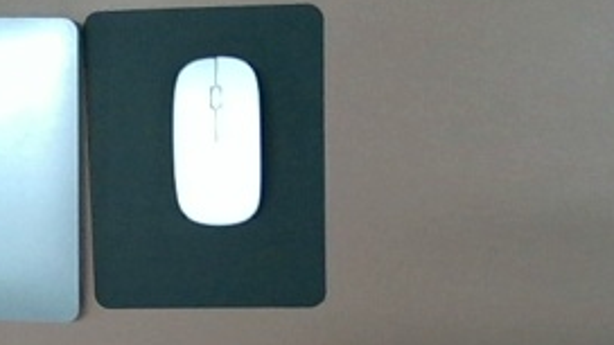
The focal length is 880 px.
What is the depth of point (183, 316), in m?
0.62
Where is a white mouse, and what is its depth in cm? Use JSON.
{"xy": [217, 91], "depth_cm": 58.7}
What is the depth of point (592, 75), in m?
0.58
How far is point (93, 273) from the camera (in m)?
0.62
